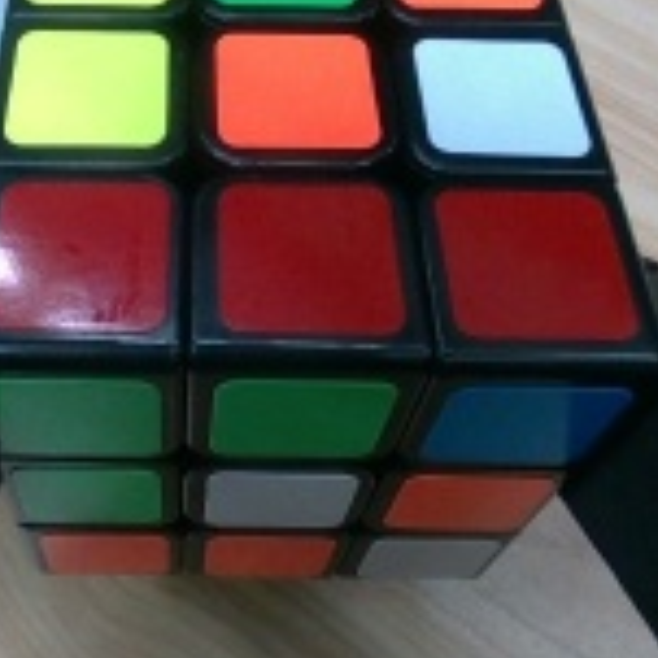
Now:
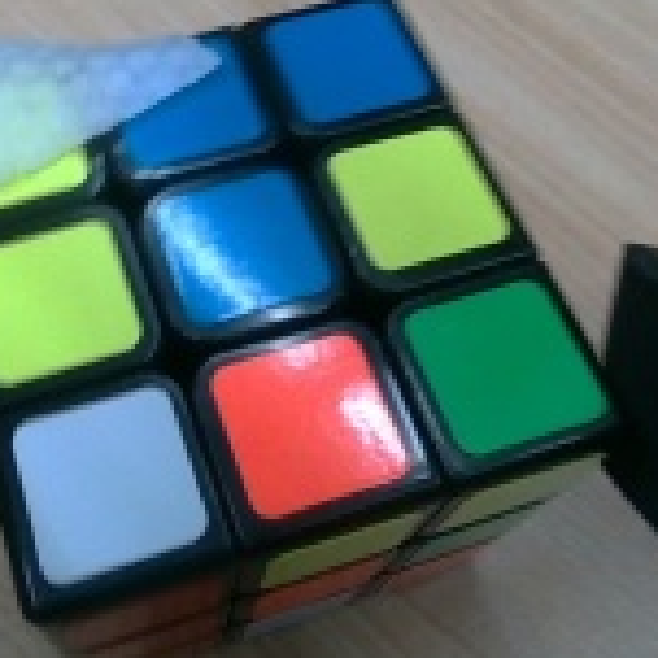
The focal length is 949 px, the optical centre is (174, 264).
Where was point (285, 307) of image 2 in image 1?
moved
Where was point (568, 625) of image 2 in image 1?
out of view
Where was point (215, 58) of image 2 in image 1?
moved
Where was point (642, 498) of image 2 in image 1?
on the gripper
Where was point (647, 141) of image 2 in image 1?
out of view
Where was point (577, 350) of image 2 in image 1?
on the gripper
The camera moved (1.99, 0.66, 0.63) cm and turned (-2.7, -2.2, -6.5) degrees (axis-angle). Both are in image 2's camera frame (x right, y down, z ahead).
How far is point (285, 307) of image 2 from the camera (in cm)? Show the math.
In image 1: it moved, so can't triangulate
Estimated depth ≈ 7.9 cm
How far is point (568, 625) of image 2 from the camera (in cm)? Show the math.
In image 1: out of view, so can't triangulate
Estimated depth ≈ 12.7 cm
